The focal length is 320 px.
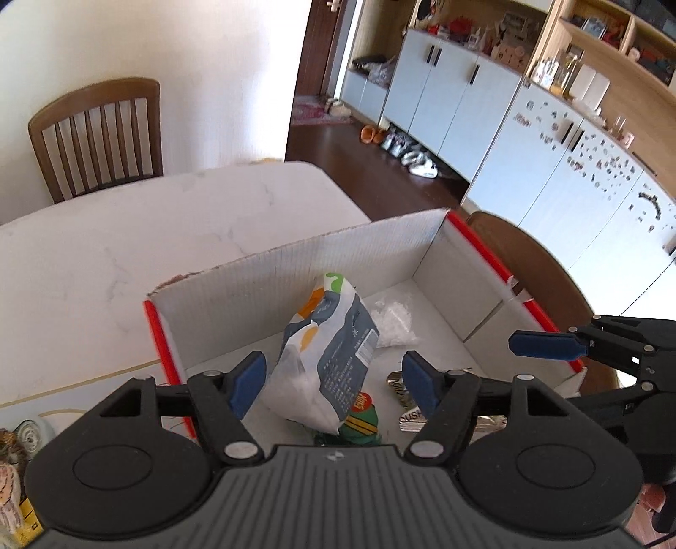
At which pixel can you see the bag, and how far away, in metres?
(328, 351), 0.187 metres

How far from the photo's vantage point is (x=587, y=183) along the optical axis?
3.773ft

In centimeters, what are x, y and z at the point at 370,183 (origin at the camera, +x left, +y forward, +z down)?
(-22.1, 191.1, -61.2)

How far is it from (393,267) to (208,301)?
7.54 inches

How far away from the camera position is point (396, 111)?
84.26 inches

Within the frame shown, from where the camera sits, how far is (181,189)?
0.40 meters

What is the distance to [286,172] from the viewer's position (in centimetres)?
47.6

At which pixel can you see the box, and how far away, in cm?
(295, 275), 24.9 cm

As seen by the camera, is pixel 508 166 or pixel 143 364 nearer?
pixel 143 364

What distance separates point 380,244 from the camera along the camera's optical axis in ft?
0.93

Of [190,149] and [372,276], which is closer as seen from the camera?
[372,276]

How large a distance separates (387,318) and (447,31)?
2454mm

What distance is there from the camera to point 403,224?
0.902 feet

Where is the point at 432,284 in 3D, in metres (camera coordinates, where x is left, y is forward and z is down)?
(-0.104, 0.330, 0.003)

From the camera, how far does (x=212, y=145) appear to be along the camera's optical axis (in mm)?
1066

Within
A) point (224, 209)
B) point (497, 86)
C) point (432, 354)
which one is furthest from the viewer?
point (497, 86)

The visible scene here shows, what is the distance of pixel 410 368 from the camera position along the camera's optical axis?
0.405 ft

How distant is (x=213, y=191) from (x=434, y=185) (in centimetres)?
194.7

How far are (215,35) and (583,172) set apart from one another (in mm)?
1701
